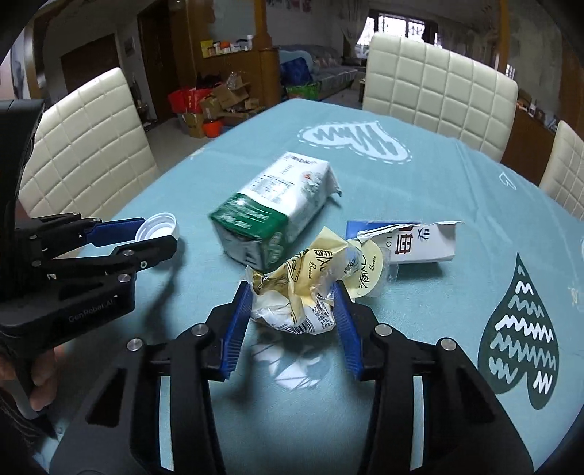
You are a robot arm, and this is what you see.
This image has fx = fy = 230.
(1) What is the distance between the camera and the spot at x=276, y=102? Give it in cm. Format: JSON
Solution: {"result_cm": 197.1}
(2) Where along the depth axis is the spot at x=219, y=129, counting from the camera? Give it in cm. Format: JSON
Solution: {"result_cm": 208.6}
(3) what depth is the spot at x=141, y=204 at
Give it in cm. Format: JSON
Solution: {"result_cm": 22.6}
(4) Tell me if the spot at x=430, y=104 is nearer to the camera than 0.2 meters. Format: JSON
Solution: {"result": false}
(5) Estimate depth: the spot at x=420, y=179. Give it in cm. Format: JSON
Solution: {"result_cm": 23.7}
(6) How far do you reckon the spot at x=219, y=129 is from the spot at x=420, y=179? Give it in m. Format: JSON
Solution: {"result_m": 2.298}
